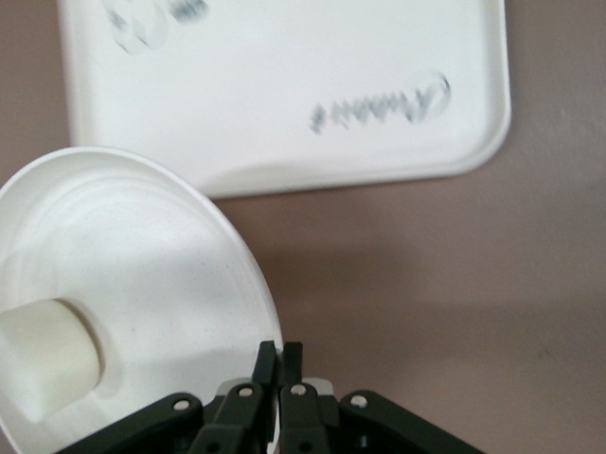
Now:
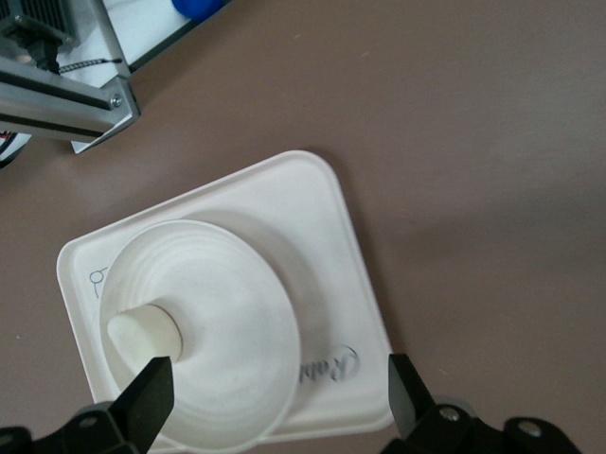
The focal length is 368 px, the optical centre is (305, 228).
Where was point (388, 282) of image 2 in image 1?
out of view
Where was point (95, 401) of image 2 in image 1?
[73, 147]
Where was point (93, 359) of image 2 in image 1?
[82, 93]
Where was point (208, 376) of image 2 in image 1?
[235, 113]
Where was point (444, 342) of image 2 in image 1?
[574, 75]
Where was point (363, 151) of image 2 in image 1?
out of view
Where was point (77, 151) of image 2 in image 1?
out of view
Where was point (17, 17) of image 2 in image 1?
out of view
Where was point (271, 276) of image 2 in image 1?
out of view
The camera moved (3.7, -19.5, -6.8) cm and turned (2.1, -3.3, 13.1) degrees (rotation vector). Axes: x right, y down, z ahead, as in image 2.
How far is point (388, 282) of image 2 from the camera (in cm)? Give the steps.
Same point in image 1: out of view, so can't triangulate
Depth by eye ≈ 27.5 cm
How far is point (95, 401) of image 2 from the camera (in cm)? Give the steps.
Same point in image 1: (73, 147)
Lens distortion: small
Corrected for the turn = (73, 147) rotated by (-2.1, 3.3, -13.1) degrees = (92, 213)
Shift in y = 213 − 401 = -188 px
Pixels from centre = 213 − 228 = -15 px
Depth = (focal length × move down − pixels from centre × move ahead) / shift = (368 × (-19.5) − (-15) × (-6.8)) / (-188) = (-7176 − 102) / (-188) = -7278 / (-188) = 38.7 cm
